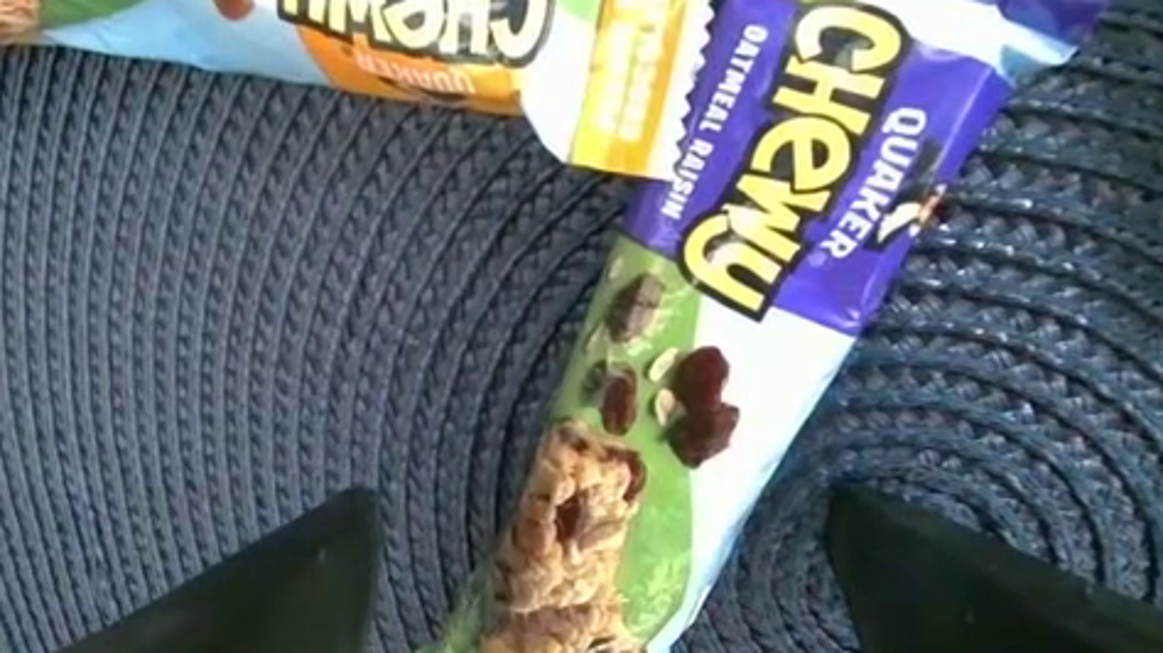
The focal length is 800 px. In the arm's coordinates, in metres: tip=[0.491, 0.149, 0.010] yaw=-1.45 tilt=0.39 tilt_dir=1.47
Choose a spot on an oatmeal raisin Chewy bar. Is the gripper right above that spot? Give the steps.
Oatmeal raisin Chewy bar: at (685, 403)
Where the gripper would land: (616, 513)
Error right in the image ≈ 0.010 m
Error up in the image ≈ 0.019 m
Image right, in the arm's axes = (cos(yaw), sin(yaw)) = (cos(-1.45), sin(-1.45)) = (0.121, -0.993)
Image up, in the arm's axes = (-sin(yaw), cos(yaw)) = (0.993, 0.121)
Move = error right · image right + error up · image up = 0.010 · (0.121, -0.993) + 0.019 · (0.993, 0.121) = (0.020, -0.008) m
Goal = tip + move = (0.491, 0.149) + (0.020, -0.008) = (0.511, 0.141) m
Distance to move = √(0.020² + (-0.008)²) = 0.022 m
Lined up (within 0.02 m)? 0.022 ≥ 0.02, so no
